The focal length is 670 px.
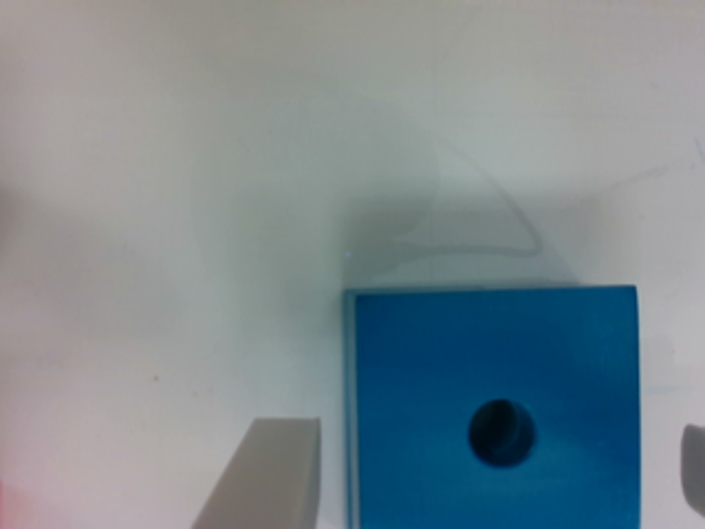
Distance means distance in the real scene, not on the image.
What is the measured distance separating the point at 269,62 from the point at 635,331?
117 mm

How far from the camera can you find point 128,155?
0.18 meters

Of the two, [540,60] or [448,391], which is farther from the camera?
[540,60]

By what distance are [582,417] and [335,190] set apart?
8.7cm

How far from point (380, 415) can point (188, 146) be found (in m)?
0.09

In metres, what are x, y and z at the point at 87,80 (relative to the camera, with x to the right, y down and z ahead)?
(-0.070, -0.048, 0.178)

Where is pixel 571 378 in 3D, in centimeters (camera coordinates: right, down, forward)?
(5.3, 2.8, 16.7)

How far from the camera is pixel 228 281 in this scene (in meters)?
0.18

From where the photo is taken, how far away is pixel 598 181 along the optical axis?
0.642ft

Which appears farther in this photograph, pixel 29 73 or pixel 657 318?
pixel 657 318

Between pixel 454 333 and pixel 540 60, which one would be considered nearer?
pixel 454 333

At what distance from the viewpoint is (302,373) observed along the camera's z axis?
0.19 meters

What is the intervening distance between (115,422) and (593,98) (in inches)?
6.31

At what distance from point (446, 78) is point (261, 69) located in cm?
5.1

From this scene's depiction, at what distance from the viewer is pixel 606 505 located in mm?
168

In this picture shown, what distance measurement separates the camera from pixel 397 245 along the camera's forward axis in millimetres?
189

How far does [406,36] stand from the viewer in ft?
0.62

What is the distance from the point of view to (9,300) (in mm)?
177

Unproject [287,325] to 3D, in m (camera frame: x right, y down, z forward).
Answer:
(-0.019, 0.017, 0.186)

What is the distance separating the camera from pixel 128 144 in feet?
0.59

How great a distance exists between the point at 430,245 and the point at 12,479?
0.420 ft
